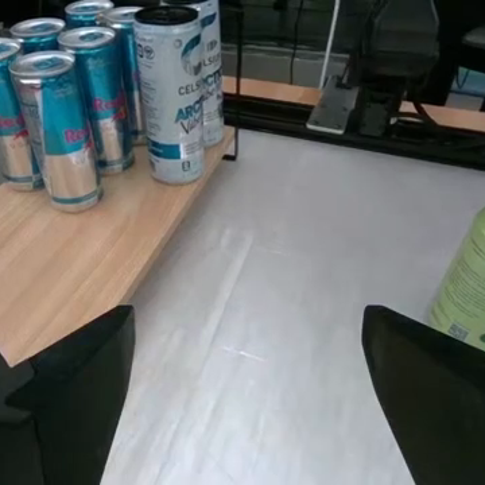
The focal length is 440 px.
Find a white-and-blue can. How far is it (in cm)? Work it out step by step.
Pixel: (42, 69)
Edges: (39, 52), (82, 210)
Apparent size = √((82 - 39)² + (210 - 52)²) = 164 px
Real size ≈ 13.6 cm
Depth = focal length × real size / apparent size = 440 × 13.6 / 164 = 36.5 cm
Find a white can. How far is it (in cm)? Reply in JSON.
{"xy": [167, 31], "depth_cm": 34.5}
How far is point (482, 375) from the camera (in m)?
0.07
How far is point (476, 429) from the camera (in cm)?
6.7
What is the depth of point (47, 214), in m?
0.41
